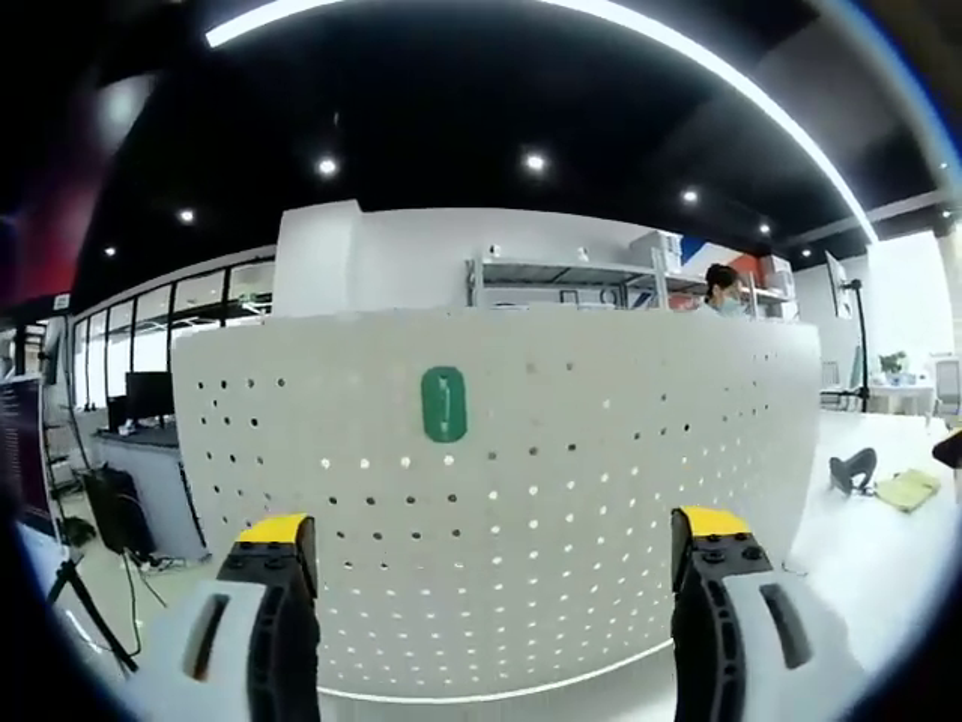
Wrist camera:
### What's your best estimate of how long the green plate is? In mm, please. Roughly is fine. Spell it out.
Forty-five millimetres

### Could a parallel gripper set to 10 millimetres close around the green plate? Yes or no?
No

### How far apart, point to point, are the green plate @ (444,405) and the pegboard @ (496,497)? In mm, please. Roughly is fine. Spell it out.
Sixty-seven millimetres

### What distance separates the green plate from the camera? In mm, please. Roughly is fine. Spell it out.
One hundred eighty-three millimetres

